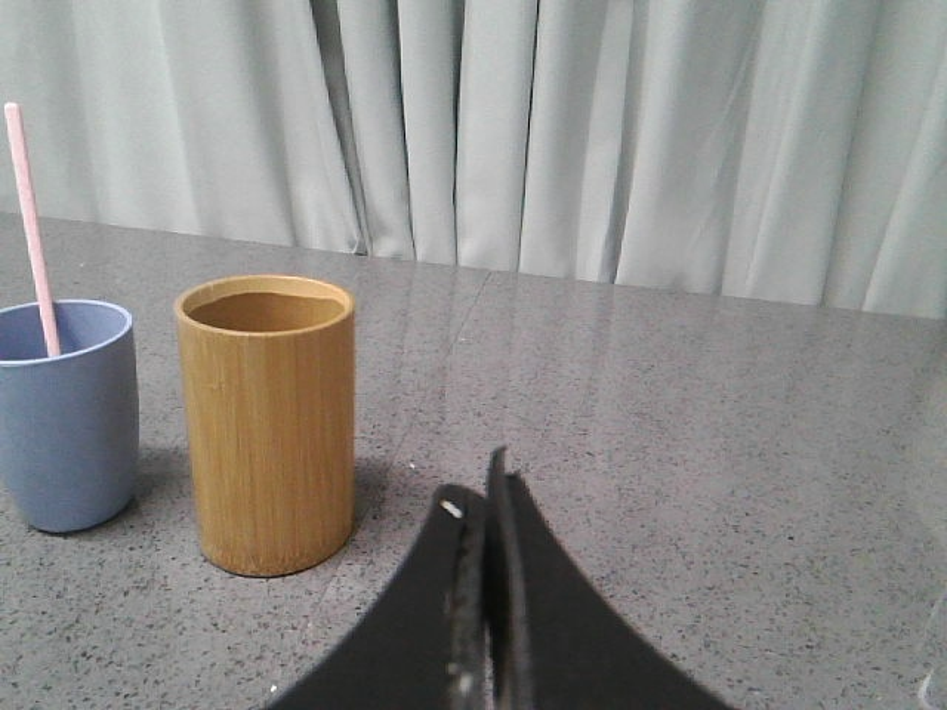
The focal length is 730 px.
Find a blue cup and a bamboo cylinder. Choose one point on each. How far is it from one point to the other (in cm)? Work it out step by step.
Blue cup: pixel (67, 406), depth ≈ 34.8 cm
Bamboo cylinder: pixel (264, 340), depth ≈ 31.2 cm
Gap in the image plane ≈ 10.7 cm
Depth gap = 34.8 - 31.2 = 3.6 cm
Distance = √(gap in the image plane² + depth gap²) = √(10.7² + 3.6²) = 11.3 cm
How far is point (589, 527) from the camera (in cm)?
41.1
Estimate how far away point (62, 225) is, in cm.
87.5
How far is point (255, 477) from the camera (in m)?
0.34
